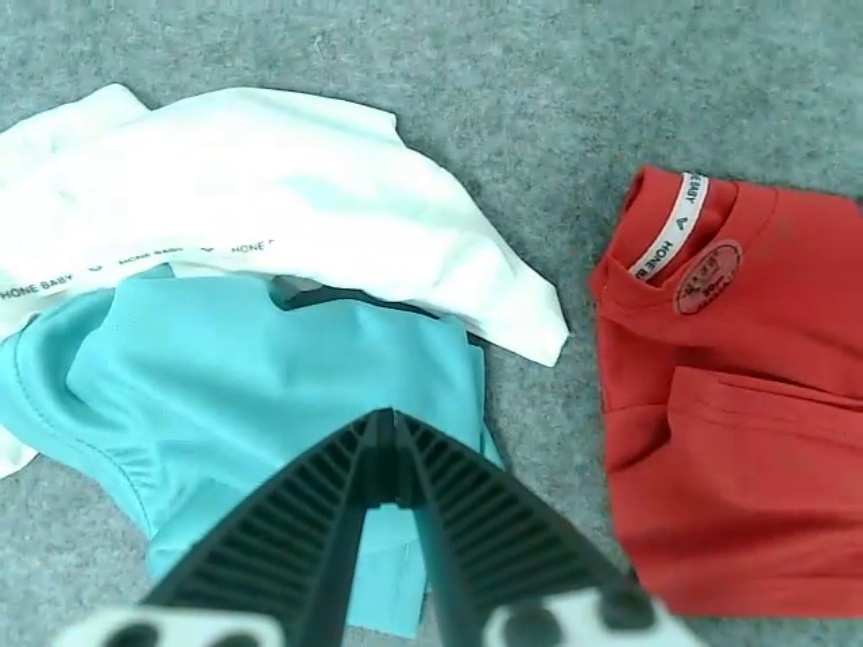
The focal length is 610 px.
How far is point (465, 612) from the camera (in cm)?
8.0
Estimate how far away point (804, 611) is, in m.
0.26
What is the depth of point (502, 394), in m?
0.28
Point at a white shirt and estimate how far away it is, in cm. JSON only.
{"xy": [269, 204], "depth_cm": 22.3}
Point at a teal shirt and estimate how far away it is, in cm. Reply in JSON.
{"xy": [258, 391], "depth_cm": 21.6}
